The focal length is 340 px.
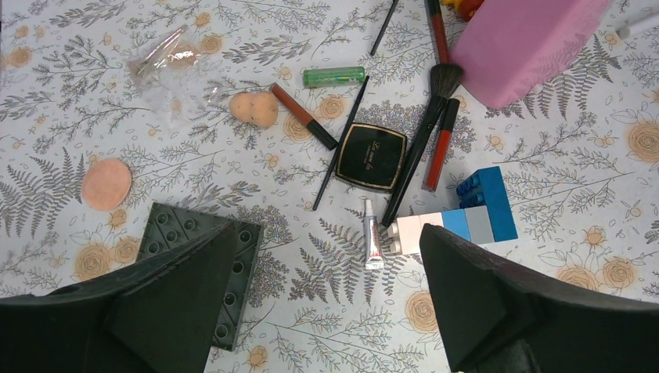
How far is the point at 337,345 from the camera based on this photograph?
33.0cm

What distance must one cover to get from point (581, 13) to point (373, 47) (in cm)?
19.9

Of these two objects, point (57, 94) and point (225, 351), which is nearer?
point (225, 351)

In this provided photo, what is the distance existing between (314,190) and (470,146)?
0.574 ft

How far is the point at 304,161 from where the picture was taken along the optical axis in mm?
374

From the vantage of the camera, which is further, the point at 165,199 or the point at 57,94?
the point at 57,94

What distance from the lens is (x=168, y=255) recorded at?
102mm

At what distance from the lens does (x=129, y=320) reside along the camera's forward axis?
0.07 meters

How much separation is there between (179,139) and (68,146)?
0.468 ft

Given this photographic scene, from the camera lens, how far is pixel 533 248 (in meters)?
0.33

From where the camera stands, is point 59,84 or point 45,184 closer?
point 45,184

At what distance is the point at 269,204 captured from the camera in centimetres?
36.7

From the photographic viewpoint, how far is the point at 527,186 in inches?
13.60

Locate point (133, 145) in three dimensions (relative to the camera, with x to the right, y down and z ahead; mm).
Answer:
(-233, -49, 399)

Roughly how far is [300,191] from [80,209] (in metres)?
0.26

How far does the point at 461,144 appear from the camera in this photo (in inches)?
14.24

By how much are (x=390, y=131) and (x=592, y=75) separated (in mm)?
233

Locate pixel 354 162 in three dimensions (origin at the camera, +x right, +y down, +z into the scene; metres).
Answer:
(0.025, -0.025, 0.349)

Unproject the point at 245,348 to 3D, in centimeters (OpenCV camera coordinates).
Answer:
(-8.5, 16.4, 33.7)

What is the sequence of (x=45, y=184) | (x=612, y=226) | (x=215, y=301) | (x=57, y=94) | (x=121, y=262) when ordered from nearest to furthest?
1. (x=215, y=301)
2. (x=612, y=226)
3. (x=121, y=262)
4. (x=45, y=184)
5. (x=57, y=94)

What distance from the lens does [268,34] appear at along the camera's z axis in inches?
16.30

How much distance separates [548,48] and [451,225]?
0.556 ft

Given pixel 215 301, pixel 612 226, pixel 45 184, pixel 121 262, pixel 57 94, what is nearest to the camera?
pixel 215 301
